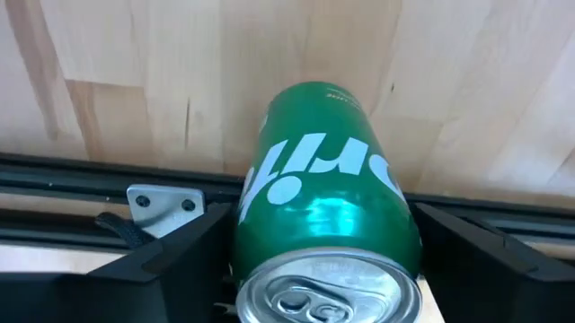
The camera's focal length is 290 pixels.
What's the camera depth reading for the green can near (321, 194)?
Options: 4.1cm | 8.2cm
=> 8.2cm
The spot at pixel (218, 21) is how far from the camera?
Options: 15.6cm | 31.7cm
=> 15.6cm
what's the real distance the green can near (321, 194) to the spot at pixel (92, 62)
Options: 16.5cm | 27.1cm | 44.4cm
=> 16.5cm
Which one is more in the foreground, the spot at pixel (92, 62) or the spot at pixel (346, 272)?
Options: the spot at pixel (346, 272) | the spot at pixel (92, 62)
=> the spot at pixel (346, 272)
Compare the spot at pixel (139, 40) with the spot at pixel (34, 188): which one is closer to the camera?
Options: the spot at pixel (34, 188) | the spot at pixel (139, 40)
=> the spot at pixel (139, 40)
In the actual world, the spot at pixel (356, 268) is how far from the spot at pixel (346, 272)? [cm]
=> 0.3cm
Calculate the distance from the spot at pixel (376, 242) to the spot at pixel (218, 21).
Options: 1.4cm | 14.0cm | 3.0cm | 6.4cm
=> 14.0cm
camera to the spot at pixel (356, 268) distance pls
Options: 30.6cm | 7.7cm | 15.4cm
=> 7.7cm
